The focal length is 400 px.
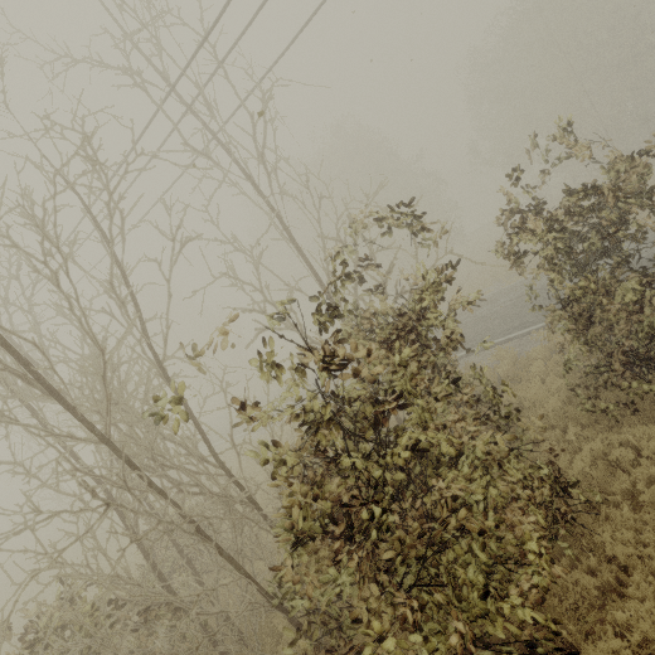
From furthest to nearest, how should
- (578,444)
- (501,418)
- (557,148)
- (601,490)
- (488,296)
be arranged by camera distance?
(557,148)
(488,296)
(578,444)
(601,490)
(501,418)

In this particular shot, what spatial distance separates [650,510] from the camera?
5643 millimetres

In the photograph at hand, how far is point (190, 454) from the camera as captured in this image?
6.81 m

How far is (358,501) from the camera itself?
12.1 feet

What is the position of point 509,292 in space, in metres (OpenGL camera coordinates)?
(8.83, 1.70, -19.06)

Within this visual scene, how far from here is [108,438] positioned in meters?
5.00

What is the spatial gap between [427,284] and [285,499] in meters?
3.02

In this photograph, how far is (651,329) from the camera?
596cm

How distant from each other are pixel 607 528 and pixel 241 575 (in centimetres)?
517

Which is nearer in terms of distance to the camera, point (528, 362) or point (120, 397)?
point (120, 397)

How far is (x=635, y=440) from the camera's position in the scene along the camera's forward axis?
281 inches

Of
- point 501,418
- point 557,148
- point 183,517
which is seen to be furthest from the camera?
point 557,148

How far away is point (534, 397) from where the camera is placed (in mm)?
9481

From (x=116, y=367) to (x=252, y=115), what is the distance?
6.06 meters

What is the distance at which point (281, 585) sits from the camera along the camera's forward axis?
5.94 meters

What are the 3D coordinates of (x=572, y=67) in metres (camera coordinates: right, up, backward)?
(14.23, 15.11, -22.36)

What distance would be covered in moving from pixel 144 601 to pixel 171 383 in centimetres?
574

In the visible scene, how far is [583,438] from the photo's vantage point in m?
8.17

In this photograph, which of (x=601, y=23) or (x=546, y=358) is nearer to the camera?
(x=546, y=358)

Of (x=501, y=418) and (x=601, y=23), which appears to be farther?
(x=601, y=23)

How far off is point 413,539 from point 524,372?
29.2ft
